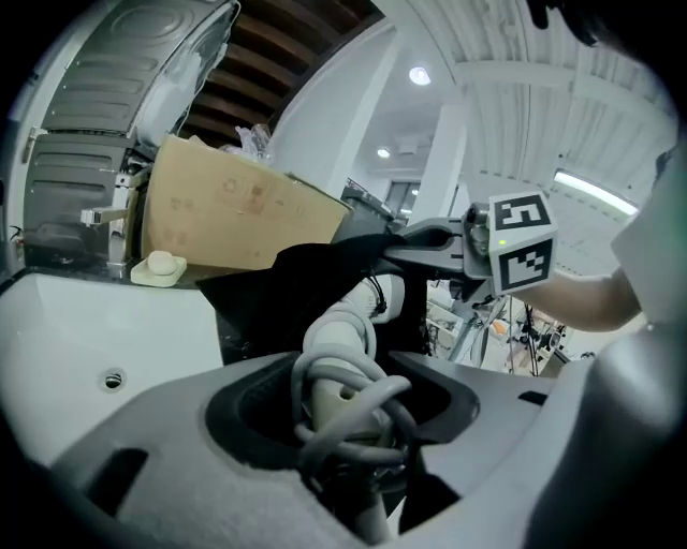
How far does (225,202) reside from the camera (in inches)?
11.58

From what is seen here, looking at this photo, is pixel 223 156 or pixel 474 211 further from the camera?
pixel 223 156

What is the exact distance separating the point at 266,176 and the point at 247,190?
0.054 meters

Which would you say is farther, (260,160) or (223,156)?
(260,160)

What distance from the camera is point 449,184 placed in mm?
1046

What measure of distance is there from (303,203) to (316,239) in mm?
129

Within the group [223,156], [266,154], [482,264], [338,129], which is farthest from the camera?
[338,129]

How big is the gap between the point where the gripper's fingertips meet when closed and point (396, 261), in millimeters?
118

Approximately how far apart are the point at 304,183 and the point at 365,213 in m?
0.736

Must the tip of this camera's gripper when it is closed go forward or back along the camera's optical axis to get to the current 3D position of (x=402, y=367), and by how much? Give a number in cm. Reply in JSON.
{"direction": "back", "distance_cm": 2.6}

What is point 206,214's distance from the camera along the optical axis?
281 mm

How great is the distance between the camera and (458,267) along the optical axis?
147mm

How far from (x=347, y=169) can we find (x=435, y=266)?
734mm

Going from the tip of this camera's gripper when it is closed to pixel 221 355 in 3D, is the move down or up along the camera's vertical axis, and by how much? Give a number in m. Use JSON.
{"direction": "down", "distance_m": 0.041}

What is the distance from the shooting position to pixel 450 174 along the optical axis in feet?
3.377

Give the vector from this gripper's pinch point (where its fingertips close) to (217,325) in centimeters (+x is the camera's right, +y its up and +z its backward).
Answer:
(-17.9, -1.9, -7.2)

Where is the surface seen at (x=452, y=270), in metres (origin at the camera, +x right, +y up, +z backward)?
(0.115, 0.002, -0.151)

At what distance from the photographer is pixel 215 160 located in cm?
23.9

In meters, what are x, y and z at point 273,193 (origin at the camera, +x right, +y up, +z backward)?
(-0.166, 0.189, -0.346)

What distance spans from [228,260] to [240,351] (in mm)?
292

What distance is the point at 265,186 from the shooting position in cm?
32.6

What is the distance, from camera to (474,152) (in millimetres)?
1573

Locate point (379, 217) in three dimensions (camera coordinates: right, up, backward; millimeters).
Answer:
(271, 413, -1148)

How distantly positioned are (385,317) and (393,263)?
67 millimetres

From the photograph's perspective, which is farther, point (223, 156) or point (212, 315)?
point (223, 156)

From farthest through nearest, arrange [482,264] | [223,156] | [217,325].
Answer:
1. [223,156]
2. [217,325]
3. [482,264]

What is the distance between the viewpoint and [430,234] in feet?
0.667
